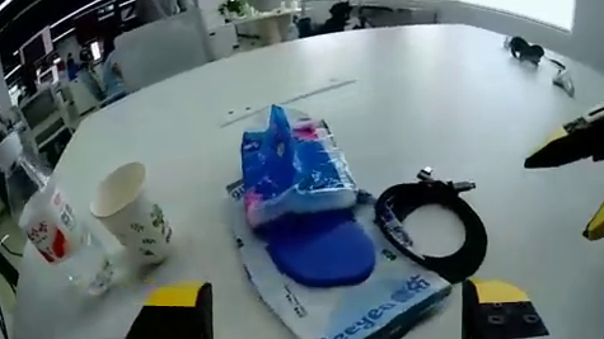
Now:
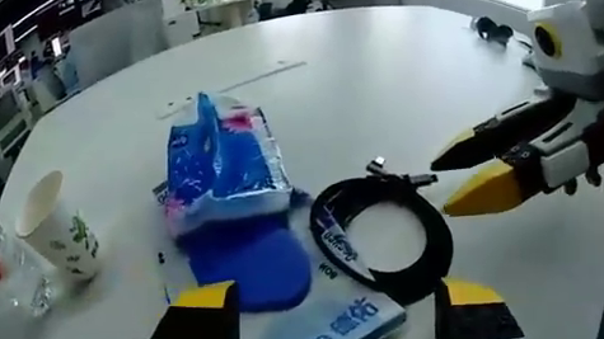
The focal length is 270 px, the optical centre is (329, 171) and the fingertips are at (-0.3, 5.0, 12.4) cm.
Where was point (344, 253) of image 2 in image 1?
[402, 240]
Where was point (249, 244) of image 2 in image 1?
[321, 232]
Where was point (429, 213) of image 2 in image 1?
[468, 214]
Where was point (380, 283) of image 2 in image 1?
[431, 265]
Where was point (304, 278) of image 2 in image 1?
[369, 260]
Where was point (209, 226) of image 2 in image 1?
[287, 216]
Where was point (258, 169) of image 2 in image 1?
[328, 172]
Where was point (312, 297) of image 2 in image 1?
[375, 275]
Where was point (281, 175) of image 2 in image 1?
[348, 178]
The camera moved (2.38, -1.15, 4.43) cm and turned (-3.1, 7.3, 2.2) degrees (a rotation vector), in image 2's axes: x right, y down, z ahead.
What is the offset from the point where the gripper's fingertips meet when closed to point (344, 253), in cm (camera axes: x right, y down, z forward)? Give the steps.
Match in image 1: (402, 240)
Lens distortion: small
Corrected for the turn = (402, 240) rotated by (3.1, -7.3, -2.2) degrees = (368, 221)
Shift in y = 221 - 253 = -32 px
Pixels from centre = 221 - 171 = 50 px
Depth = (focal length * move down - pixels from centre * move ahead) / shift = (270 * (-1.15) - 50 * 4.43) / (-32) = (-310.5 - 221.5) / (-32) = -532 / (-32) = 16.6 cm
Right of the camera ~ 0.9 cm
Down from the camera ~ 5.2 cm
Offset = (right, down, depth) - fingertips = (0.9, 5.2, 16.6) - (-0.3, 5.0, 12.4) = (1.2, 0.2, 4.2) cm
If I closed now, would that point be between the fingertips? no
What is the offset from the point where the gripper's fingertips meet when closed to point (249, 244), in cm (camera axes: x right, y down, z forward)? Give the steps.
Match in image 1: (321, 232)
Lens distortion: too large to triangulate
Estimated depth ~ 17.9 cm
Right of the camera ~ -5.6 cm
Down from the camera ~ 5.2 cm
Offset = (right, down, depth) - fingertips = (-5.6, 5.2, 17.9) - (-0.3, 5.0, 12.4) = (-5.3, 0.2, 5.5) cm
If I closed now, would that point be between the fingertips? no
